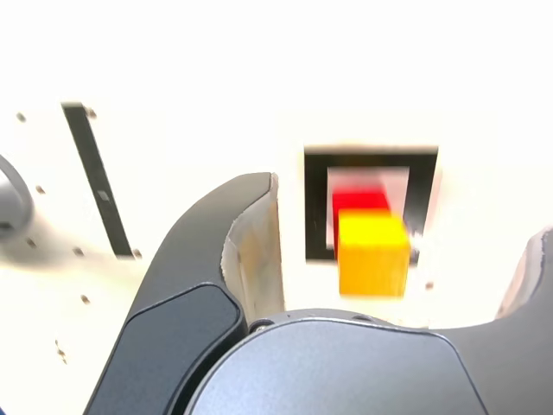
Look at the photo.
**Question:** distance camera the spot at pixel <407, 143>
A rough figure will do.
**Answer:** around 25 centimetres

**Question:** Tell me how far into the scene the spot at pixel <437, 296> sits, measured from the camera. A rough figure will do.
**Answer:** around 31 centimetres

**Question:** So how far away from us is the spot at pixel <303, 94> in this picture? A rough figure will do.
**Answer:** around 24 centimetres

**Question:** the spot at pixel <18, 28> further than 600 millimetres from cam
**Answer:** no

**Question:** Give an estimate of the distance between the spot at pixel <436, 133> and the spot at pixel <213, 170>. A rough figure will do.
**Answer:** around 17 centimetres

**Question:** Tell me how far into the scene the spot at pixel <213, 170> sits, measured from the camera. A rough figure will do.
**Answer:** around 28 centimetres

